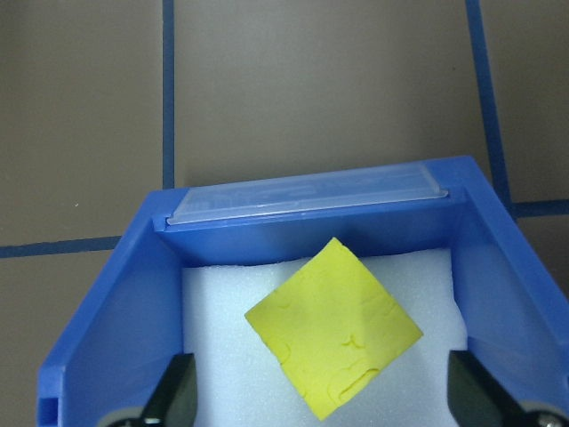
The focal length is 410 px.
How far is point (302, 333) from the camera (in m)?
0.19
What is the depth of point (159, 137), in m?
0.32
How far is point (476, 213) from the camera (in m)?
0.20
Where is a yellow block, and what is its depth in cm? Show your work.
Position in the image: (332, 326)
Edges: (282, 369), (381, 285)
Span in the image = √((381 - 282)² + (369 - 285)²) = 130 px
Real span ≈ 6.0 cm
Distance = focal length · real span / span in the image = 410 · 6.0 / 130 = 18.9 cm
